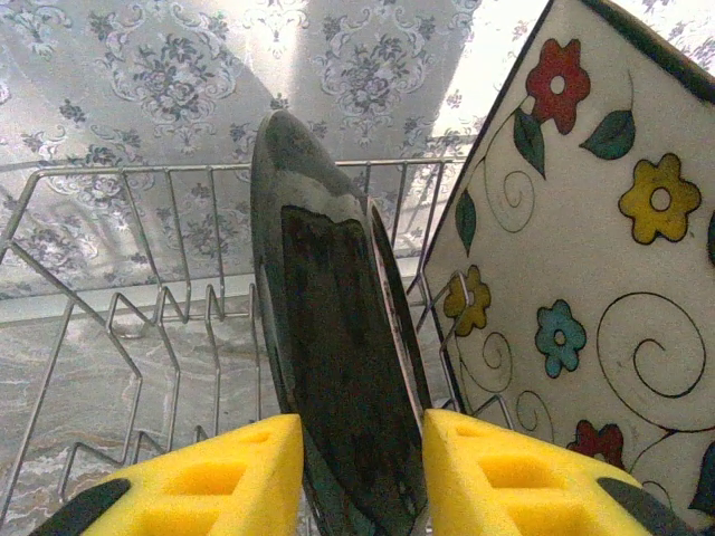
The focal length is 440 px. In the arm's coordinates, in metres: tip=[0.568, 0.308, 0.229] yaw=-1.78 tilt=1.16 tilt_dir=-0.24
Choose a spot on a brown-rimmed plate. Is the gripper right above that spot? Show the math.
Brown-rimmed plate: at (335, 369)
Spot straight below the gripper: (358, 470)
Gap right in the image ~ -0.007 m
Gap up in the image ~ 0.021 m
Image right, in the arm's axes = (cos(yaw), sin(yaw)) = (cos(-1.78), sin(-1.78)) = (-0.208, -0.978)
Image up, in the arm's axes = (-sin(yaw), cos(yaw)) = (0.978, -0.208)
Move = gap right * image right + gap up * image up = -0.007 * (-0.208, -0.978) + 0.021 * (0.978, -0.208) = (0.022, 0.002) m
New position = tip + move = (0.568, 0.308) + (0.022, 0.002) = (0.590, 0.310) m
Distance to move = sqrt(0.022**2 + 0.002**2) = 0.022 m
Lined up (within 0.02 m)? 0.022 >= 0.02, so no
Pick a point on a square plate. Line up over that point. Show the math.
Square plate: at (592, 279)
Spot straight below the gripper: (358, 470)
Gap right in the image ~ 0.105 m
Gap up in the image ~ 0.086 m
Image right, in the arm's axes = (cos(yaw), sin(yaw)) = (cos(-1.78), sin(-1.78)) = (-0.208, -0.978)
Image up, in the arm's axes = (-sin(yaw), cos(yaw)) = (0.978, -0.208)
Move = gap right * image right + gap up * image up = 0.105 * (-0.208, -0.978) + 0.086 * (0.978, -0.208) = (0.062, -0.121) m
New position = tip + move = (0.568, 0.308) + (0.062, -0.121) = (0.630, 0.187) m
Distance to move = sqrt(0.062**2 + (-0.121)**2) = 0.136 m
Lined up to begin with (within 0.02 m)? 0.136 >= 0.02, so no
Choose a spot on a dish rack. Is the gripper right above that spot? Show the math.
Dish rack: at (168, 179)
Spot straight below the gripper: (358, 470)
Gap right in the image ~ -0.115 m
Gap up in the image ~ 0.189 m
Image right, in the arm's axes = (cos(yaw), sin(yaw)) = (cos(-1.78), sin(-1.78)) = (-0.208, -0.978)
Image up, in the arm's axes = (-sin(yaw), cos(yaw)) = (0.978, -0.208)
Move = gap right * image right + gap up * image up = -0.115 * (-0.208, -0.978) + 0.189 * (0.978, -0.208) = (0.209, 0.073) m
New position = tip + move = (0.568, 0.308) + (0.209, 0.073) = (0.777, 0.381) m
Distance to move = sqrt(0.209**2 + 0.073**2) = 0.221 m
Lined up (within 0.02 m)? 0.221 >= 0.02, so no
